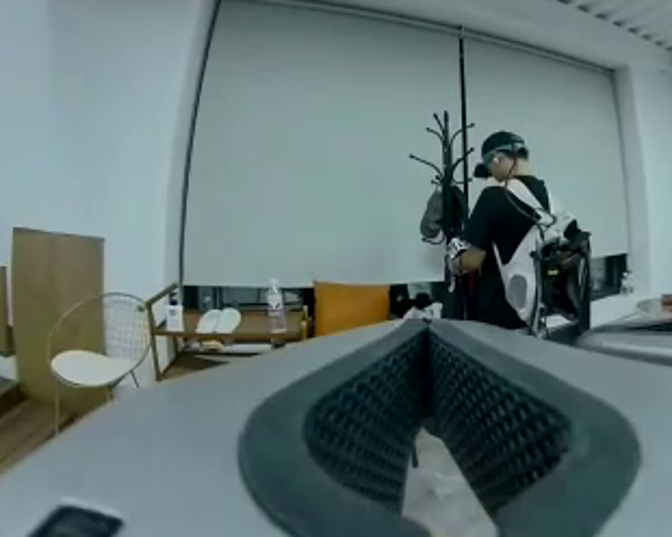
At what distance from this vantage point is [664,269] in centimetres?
215.6

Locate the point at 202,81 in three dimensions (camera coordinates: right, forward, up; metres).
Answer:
(-0.885, 1.827, 1.081)

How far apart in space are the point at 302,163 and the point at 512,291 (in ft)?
4.61

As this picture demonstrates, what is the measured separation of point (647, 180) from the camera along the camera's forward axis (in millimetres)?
2017

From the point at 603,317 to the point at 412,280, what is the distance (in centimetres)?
166.2

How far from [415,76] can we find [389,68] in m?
0.19

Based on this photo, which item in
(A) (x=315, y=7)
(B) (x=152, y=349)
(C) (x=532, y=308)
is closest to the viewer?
(C) (x=532, y=308)

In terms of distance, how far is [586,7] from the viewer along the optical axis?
5.321ft

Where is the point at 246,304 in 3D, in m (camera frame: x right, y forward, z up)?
(-0.528, 2.060, -0.218)

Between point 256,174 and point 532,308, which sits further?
point 256,174

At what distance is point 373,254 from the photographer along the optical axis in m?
2.06

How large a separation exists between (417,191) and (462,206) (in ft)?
1.42

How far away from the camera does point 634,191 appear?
2166mm

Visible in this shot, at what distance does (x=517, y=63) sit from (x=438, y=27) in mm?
732

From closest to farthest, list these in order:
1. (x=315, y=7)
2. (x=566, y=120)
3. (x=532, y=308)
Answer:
(x=532, y=308) → (x=315, y=7) → (x=566, y=120)

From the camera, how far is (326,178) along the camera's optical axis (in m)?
1.98

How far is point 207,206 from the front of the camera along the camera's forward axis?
6.368 ft

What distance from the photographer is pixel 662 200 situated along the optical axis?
2.06 m

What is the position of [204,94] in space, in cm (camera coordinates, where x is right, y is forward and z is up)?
(-85.6, 184.1, 99.8)

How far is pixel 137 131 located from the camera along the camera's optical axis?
1660 millimetres

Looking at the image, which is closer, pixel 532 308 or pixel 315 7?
pixel 532 308

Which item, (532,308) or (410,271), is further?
(410,271)

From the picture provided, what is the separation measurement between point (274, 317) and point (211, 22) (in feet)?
6.03
